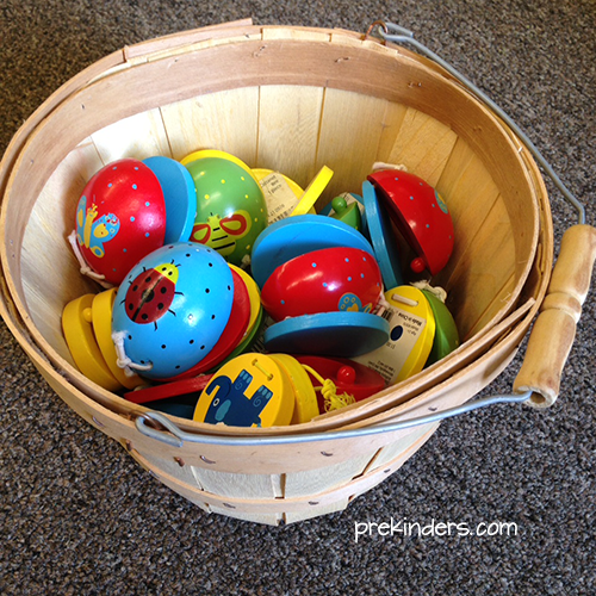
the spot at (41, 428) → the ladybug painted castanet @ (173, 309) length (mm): 138
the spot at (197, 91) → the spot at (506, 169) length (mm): 145
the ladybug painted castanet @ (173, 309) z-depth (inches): 14
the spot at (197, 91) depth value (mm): 421
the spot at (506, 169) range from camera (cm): 39
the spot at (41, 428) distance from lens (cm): 45
